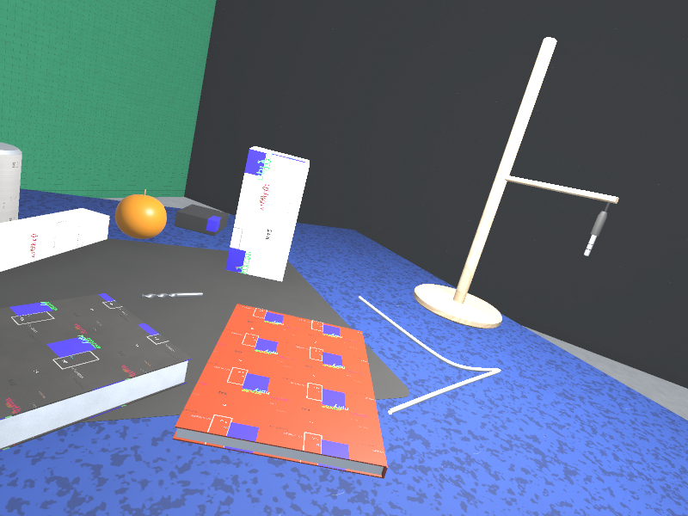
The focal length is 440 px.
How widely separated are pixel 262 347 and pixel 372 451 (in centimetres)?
16.5

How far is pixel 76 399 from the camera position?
0.30 meters

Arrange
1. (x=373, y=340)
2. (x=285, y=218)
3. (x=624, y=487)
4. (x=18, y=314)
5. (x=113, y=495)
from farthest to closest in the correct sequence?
(x=285, y=218), (x=373, y=340), (x=624, y=487), (x=18, y=314), (x=113, y=495)

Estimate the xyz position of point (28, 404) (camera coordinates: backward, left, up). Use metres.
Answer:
(-0.283, 0.202, -0.094)

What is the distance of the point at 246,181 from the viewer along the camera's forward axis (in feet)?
2.09

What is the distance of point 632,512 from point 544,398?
0.551ft

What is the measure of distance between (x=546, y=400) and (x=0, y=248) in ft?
2.12

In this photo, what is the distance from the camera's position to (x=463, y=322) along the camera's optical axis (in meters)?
0.71

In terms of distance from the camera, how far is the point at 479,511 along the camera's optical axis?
0.33 m

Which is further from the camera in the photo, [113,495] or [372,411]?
[372,411]

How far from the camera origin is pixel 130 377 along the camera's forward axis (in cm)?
33.4

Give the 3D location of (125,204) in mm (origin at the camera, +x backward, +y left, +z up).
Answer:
(-671, 331, 82)

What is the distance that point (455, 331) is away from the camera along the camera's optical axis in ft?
2.22

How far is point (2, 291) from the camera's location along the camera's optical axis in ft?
1.48

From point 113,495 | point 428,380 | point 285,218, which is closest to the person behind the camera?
point 113,495

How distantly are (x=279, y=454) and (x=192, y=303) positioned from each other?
265 millimetres

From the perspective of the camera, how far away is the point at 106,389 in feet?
1.06

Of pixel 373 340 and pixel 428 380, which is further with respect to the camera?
pixel 373 340

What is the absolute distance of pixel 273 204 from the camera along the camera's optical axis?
64.9cm

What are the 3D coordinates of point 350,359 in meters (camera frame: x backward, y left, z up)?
(-0.480, -0.007, -0.110)

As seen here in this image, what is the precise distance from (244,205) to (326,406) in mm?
356

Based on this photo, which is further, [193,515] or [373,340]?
[373,340]

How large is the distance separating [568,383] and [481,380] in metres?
0.15
